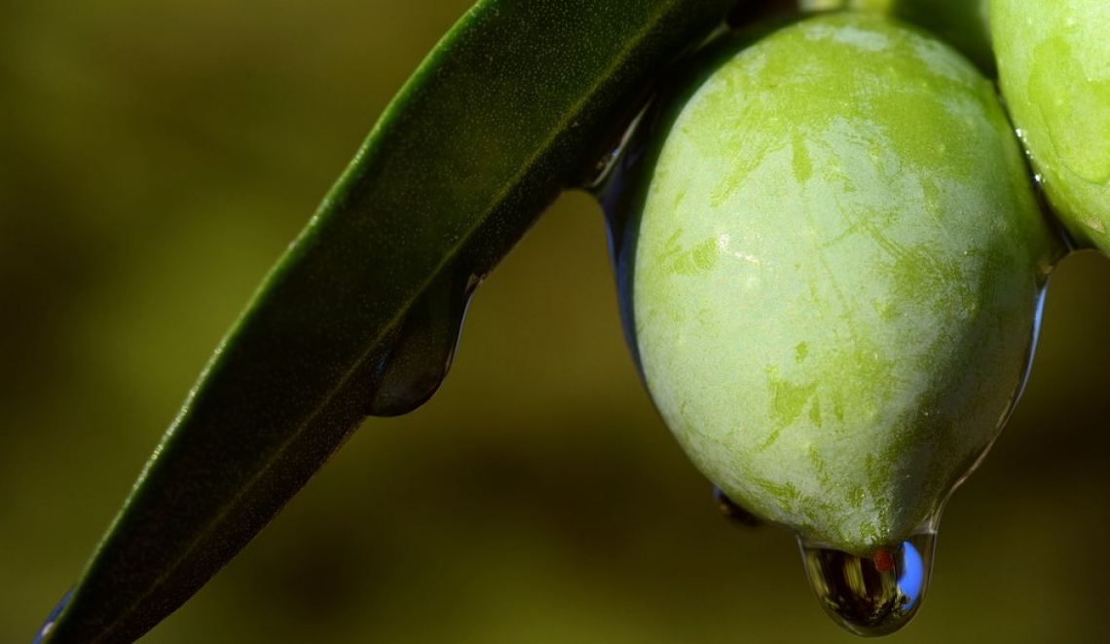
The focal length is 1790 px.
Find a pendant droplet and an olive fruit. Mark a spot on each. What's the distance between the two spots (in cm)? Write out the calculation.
Pendant droplet: at (870, 583), depth ≈ 6.7 cm
Olive fruit: at (832, 275), depth ≈ 6.0 cm
Gap in the image plane ≈ 1.2 cm
Depth gap = 6.7 - 6.0 = 0.7 cm
Distance = sqrt(gap in the image plane^2 + depth gap^2) = sqrt(1.2^2 + 0.7^2) = 1.4 cm
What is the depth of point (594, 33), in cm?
6.4
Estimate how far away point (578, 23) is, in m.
0.064
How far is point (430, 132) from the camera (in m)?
0.060
